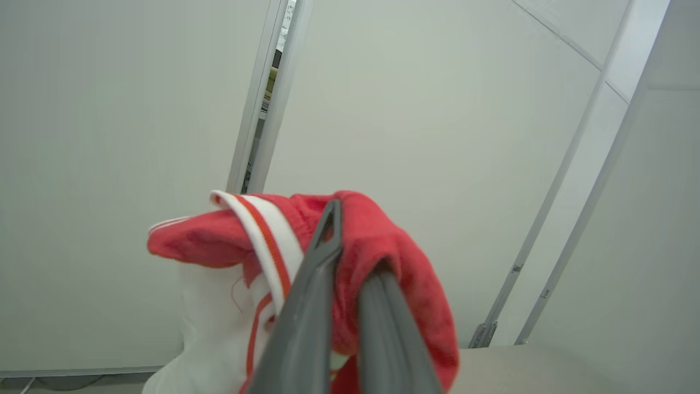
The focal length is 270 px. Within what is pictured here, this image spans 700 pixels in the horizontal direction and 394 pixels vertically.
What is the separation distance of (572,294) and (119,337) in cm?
131.8

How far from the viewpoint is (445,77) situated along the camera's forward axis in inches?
26.86

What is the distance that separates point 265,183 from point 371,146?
0.896 feet

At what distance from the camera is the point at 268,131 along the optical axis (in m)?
0.57

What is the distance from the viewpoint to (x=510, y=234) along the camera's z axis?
1.02m

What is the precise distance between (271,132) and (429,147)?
0.42 metres

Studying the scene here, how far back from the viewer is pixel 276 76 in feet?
1.81

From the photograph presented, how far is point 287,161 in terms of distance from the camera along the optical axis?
1.991 feet

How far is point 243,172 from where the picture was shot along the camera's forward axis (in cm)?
58.3

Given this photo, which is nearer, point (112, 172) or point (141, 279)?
point (112, 172)

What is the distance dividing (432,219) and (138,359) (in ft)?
2.87

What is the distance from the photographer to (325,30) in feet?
1.79

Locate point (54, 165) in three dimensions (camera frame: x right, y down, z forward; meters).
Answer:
(-0.518, -0.054, 0.446)

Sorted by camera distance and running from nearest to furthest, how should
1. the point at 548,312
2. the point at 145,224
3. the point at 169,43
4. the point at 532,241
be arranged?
the point at 169,43
the point at 145,224
the point at 548,312
the point at 532,241

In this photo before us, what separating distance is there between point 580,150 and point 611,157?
0.347 feet

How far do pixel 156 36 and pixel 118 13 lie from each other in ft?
0.20

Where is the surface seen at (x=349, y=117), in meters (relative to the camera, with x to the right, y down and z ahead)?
(0.005, -0.185, 0.624)

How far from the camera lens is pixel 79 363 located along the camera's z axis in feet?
1.88

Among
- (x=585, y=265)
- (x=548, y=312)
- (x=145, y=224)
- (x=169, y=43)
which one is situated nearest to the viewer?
(x=169, y=43)

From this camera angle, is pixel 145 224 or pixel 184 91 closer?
pixel 184 91

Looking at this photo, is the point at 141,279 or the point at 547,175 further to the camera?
the point at 547,175

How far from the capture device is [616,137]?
846 millimetres

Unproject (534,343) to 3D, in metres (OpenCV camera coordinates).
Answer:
(0.691, 0.544, 0.948)
